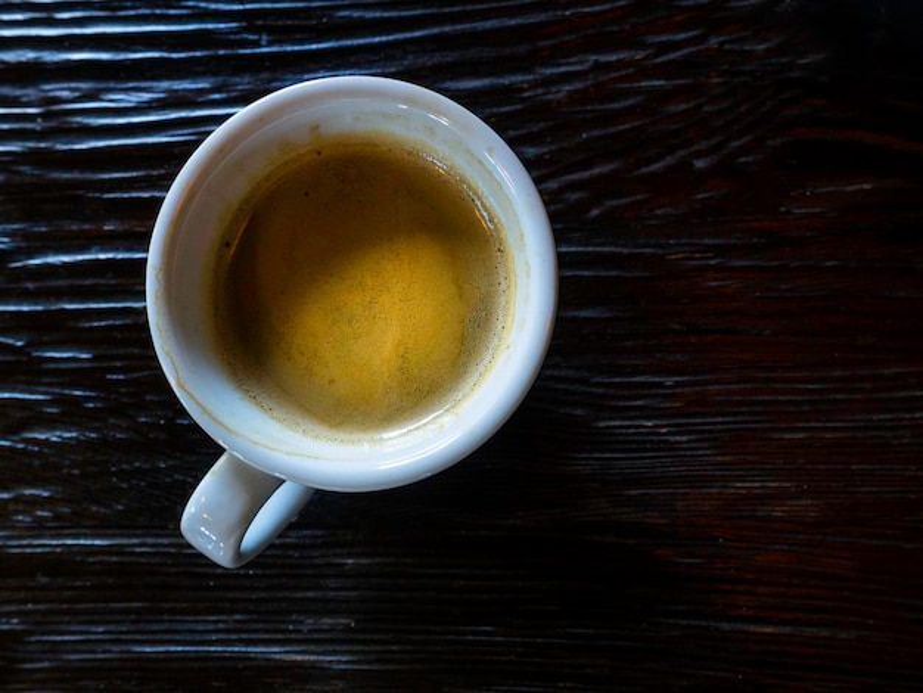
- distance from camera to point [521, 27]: 25.4 centimetres
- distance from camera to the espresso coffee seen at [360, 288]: 24.3 centimetres
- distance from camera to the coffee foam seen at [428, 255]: 24.5 centimetres
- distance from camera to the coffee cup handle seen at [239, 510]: 22.4 centimetres
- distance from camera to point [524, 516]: 25.8 centimetres
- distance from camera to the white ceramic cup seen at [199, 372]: 22.8 centimetres
